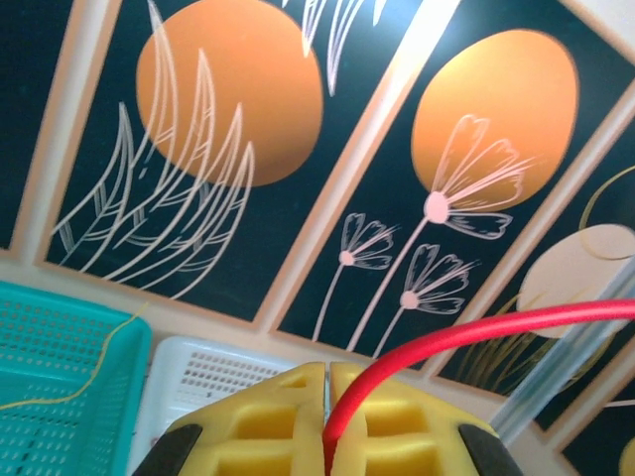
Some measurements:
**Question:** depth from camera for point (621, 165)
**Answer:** ~63.8 centimetres

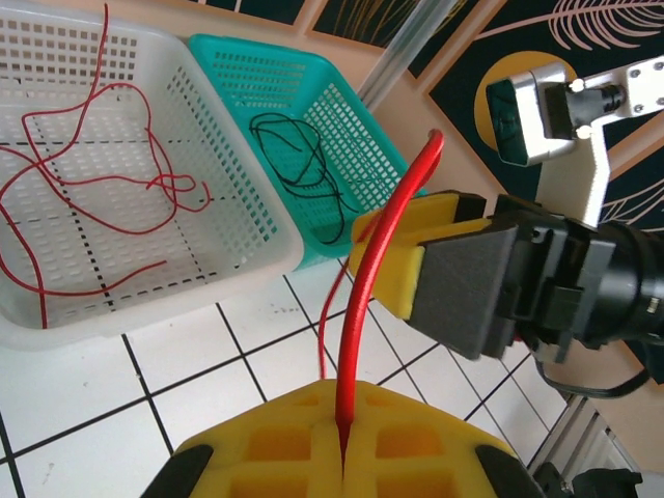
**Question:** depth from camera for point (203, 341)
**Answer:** ~41.6 centimetres

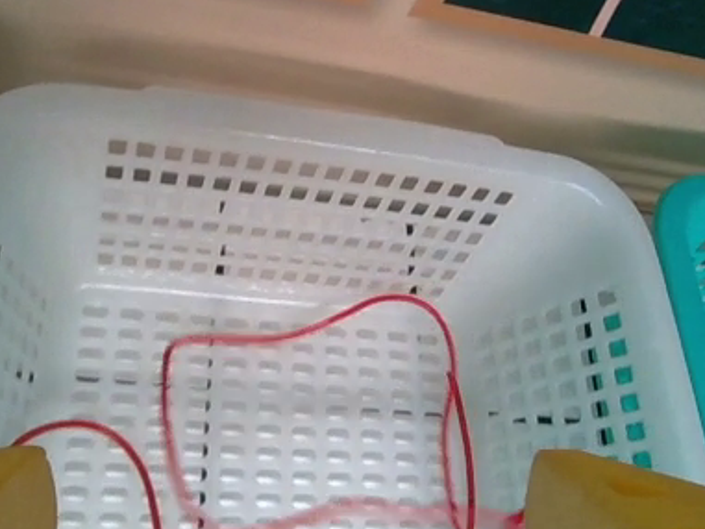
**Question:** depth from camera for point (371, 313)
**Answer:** ~36.1 centimetres

